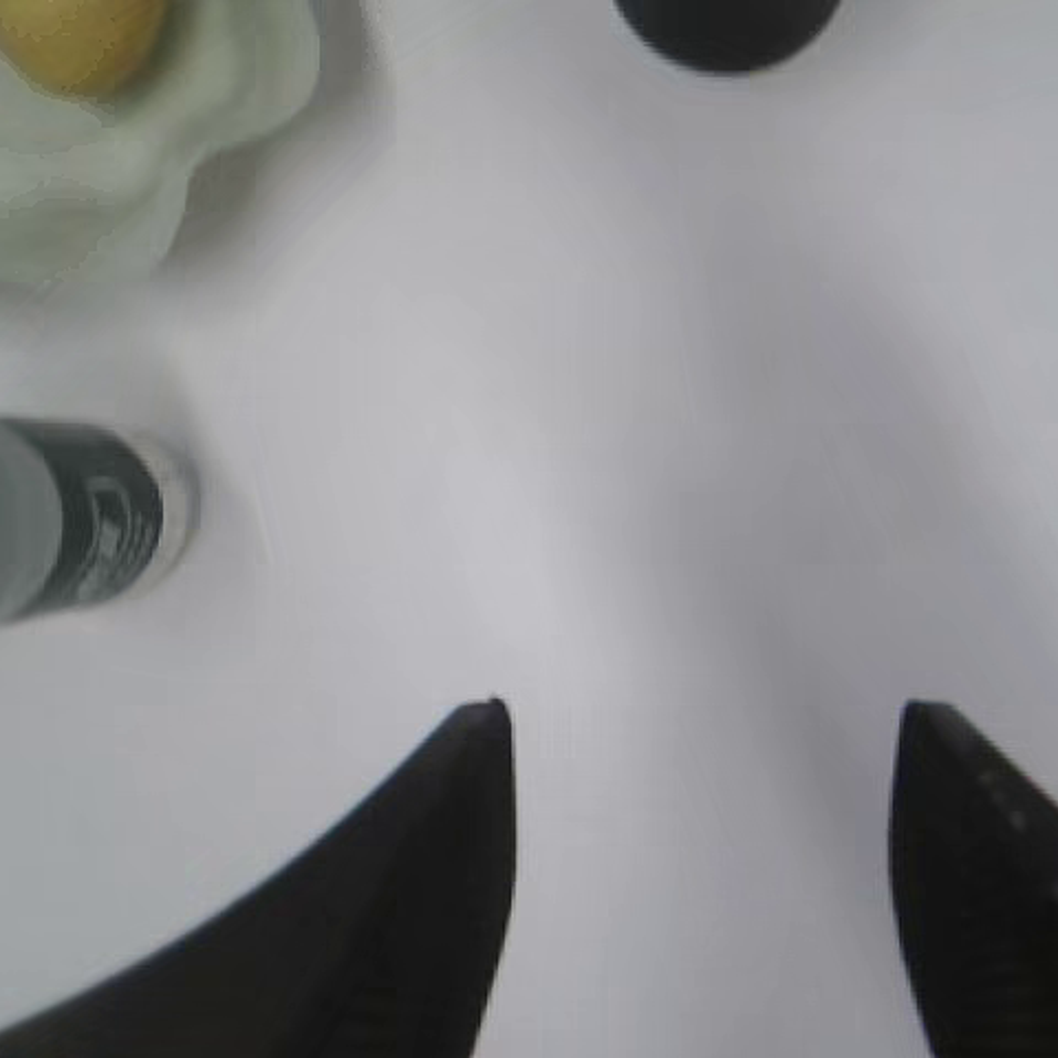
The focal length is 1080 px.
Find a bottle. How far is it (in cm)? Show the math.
Location: (84, 508)
Endpoints: (84, 426), (84, 605)
Size in pixels = 605 - 426 = 179 px
Real size ≈ 4.8 cm
Distance from the camera = focal length · real size / size in pixels = 1080 · 4.8 / 179 = 29.0 cm
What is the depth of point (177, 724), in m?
0.347
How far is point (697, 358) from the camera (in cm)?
34.6
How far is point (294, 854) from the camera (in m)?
0.348
